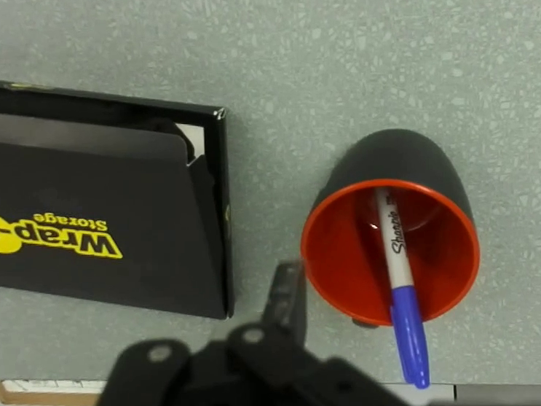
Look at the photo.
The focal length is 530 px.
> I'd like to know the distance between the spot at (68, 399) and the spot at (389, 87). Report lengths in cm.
Straight line: 72.1 cm.
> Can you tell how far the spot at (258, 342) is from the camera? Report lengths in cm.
Estimated at 11.4 cm.
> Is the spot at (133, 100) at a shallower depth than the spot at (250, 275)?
Yes.
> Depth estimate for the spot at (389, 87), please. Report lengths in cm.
Close to 30.5 cm.
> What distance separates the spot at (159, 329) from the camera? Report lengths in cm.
It's 45.5 cm away.
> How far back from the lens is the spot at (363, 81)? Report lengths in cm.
Approximately 30.7 cm.
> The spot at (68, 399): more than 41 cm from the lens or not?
Yes.
